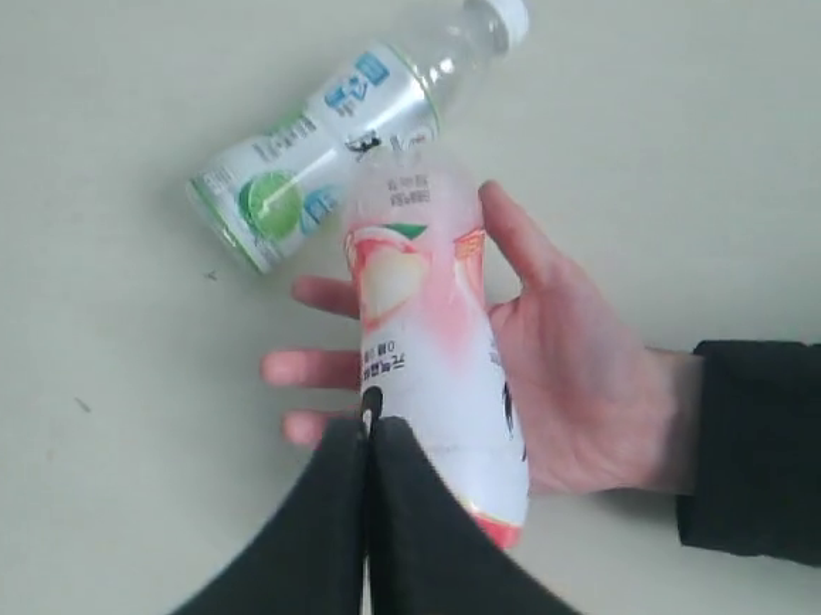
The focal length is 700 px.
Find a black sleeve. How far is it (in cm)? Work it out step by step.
Location: (753, 505)
Edges: (748, 342), (748, 554)
Span in pixels = 554 - 342 = 212 px
True span ≈ 8.3 cm
Depth = focal length * true span / span in pixels = 700 * 8.3 / 212 = 27.4 cm
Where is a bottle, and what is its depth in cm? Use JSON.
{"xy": [268, 190], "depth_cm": 38.9}
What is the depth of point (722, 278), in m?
0.378
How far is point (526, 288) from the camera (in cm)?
29.9
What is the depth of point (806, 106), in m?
0.402
